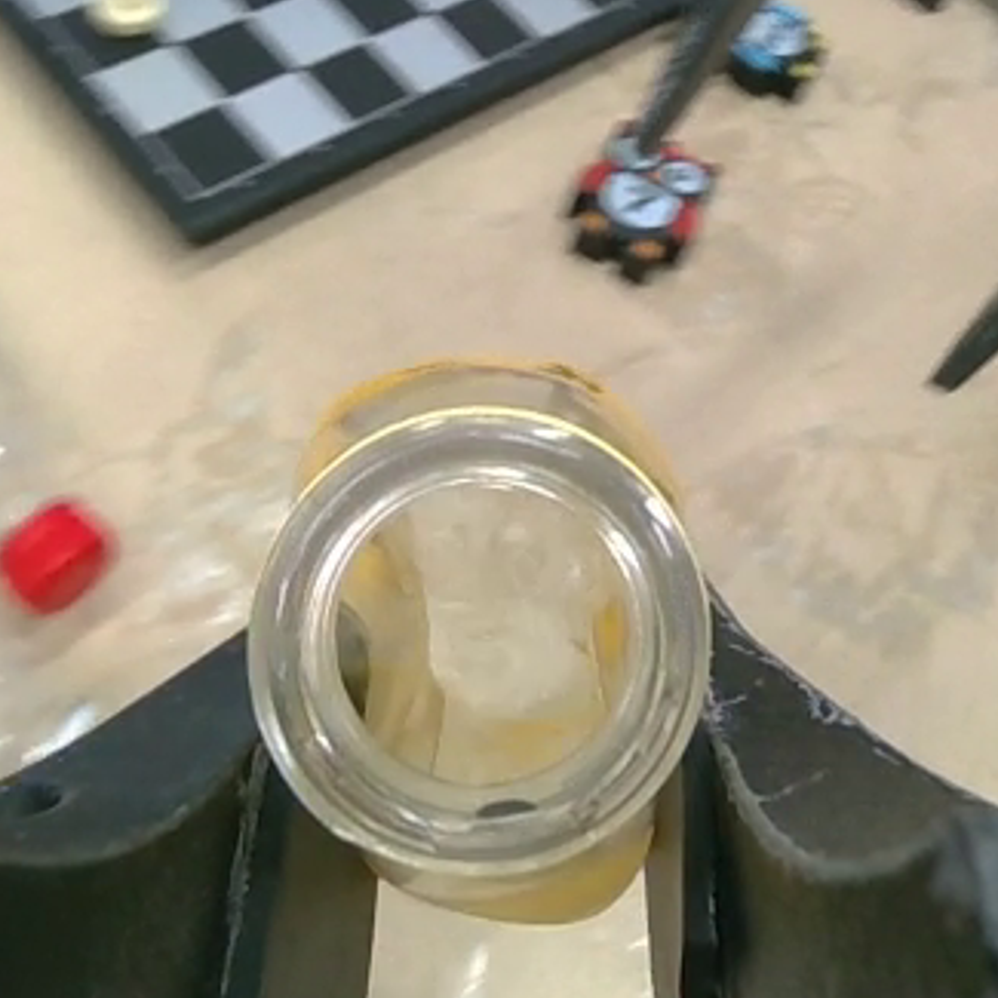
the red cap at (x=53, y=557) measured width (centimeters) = 2.9
